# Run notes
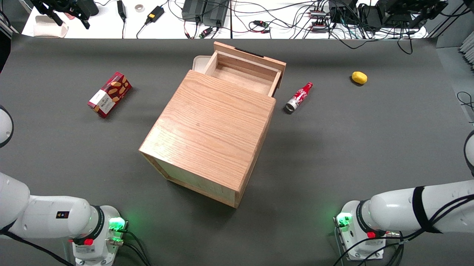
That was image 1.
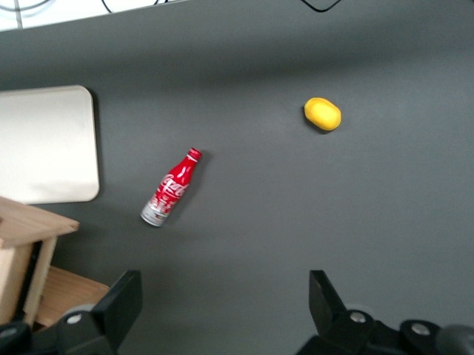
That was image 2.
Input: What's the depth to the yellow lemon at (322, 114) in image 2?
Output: 591 millimeters.
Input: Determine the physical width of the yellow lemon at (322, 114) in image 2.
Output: 58 millimeters
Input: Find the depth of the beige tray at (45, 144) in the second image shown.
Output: Approximately 676 millimeters.
